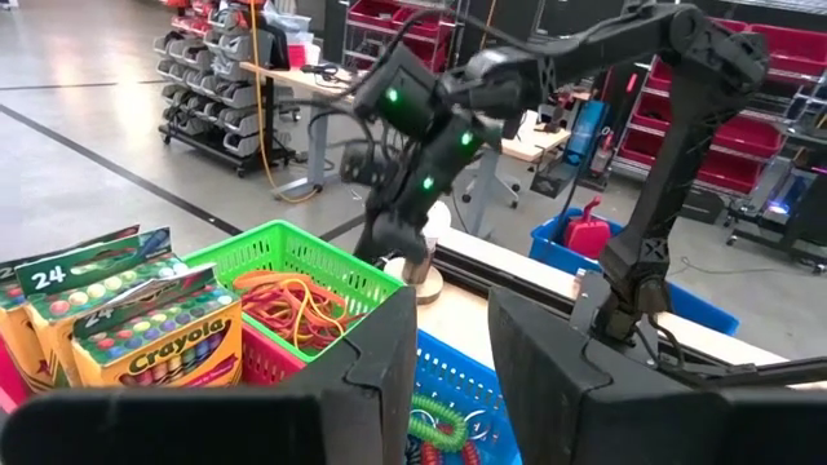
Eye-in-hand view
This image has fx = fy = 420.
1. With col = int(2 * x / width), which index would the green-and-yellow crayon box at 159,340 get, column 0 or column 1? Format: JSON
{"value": "column 0"}
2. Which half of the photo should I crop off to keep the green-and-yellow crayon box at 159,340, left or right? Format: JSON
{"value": "right"}
